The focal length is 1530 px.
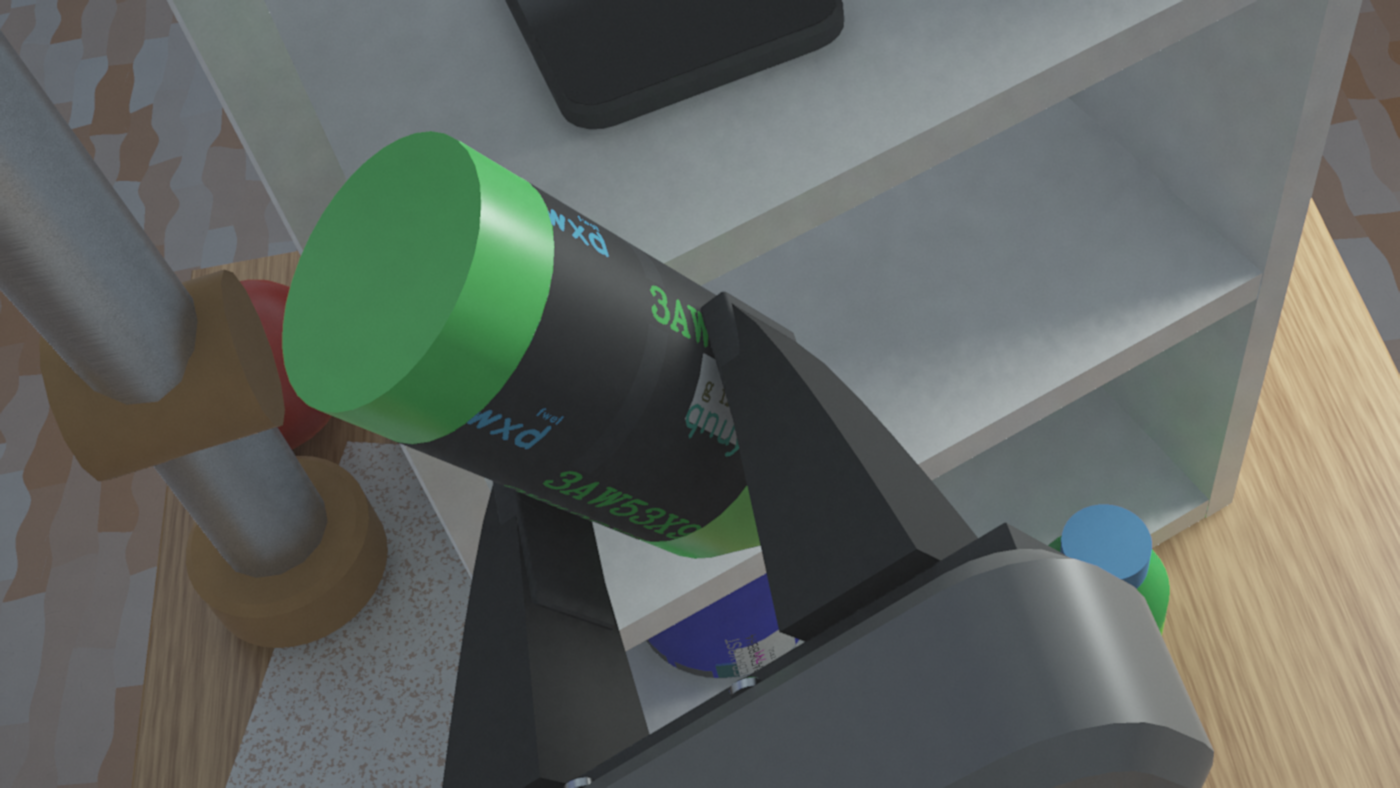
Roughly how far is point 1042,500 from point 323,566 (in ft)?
0.98

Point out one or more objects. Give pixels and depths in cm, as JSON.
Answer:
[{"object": "bottle", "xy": [518, 347], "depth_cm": 23.0}]

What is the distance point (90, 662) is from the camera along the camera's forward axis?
5.633 ft

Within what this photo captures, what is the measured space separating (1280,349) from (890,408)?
0.27m

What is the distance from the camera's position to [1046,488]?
24.92 inches

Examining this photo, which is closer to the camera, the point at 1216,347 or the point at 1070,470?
the point at 1216,347

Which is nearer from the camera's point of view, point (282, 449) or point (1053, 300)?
point (1053, 300)

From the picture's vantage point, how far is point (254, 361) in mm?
558

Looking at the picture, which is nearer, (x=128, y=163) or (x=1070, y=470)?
(x=1070, y=470)

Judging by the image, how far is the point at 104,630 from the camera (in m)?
1.74

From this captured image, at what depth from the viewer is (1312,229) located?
2.337 ft

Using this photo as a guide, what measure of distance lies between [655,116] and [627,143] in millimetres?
11

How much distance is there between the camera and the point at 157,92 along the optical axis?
2297 millimetres

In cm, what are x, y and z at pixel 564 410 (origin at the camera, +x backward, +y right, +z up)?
(-24.0, -2.1, -0.3)

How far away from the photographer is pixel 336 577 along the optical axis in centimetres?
63.4

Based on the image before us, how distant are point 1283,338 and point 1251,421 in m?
0.11

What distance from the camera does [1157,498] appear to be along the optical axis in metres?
0.62

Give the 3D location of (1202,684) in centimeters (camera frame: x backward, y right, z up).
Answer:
(-58.9, 19.3, -11.2)
